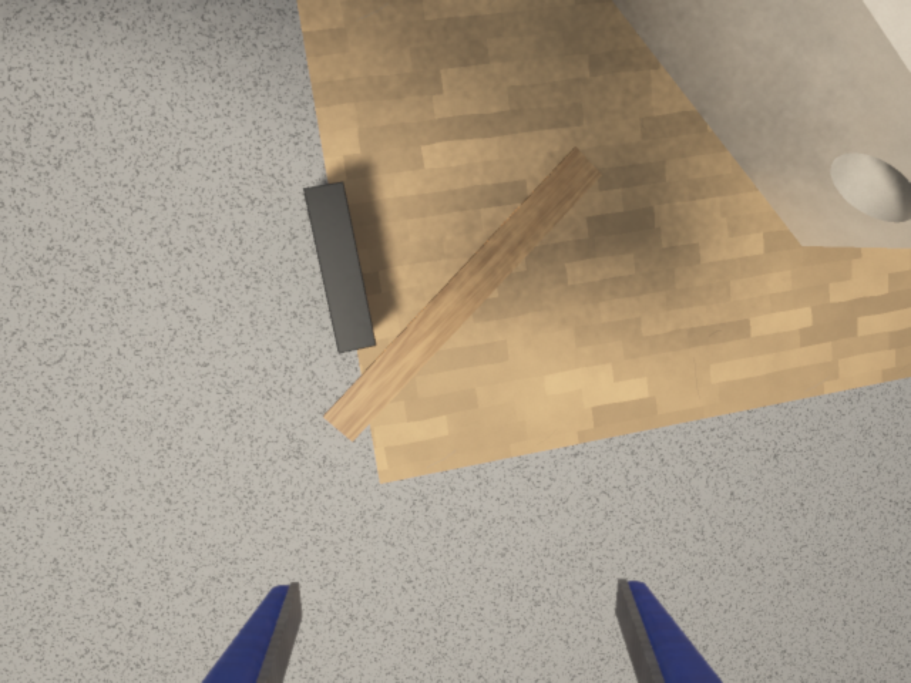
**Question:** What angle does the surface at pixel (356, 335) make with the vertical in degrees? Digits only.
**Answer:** 90

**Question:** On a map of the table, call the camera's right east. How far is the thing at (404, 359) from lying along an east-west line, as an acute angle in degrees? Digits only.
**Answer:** 46

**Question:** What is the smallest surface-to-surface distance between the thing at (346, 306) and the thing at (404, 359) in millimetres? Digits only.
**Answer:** 12

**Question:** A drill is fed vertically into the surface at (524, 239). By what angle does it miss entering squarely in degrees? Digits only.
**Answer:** 0

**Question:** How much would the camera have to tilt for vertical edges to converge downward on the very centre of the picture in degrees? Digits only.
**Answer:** 14

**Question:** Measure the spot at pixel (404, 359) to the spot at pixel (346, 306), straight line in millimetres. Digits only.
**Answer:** 67

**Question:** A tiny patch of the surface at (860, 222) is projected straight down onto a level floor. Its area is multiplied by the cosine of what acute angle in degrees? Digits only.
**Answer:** 90

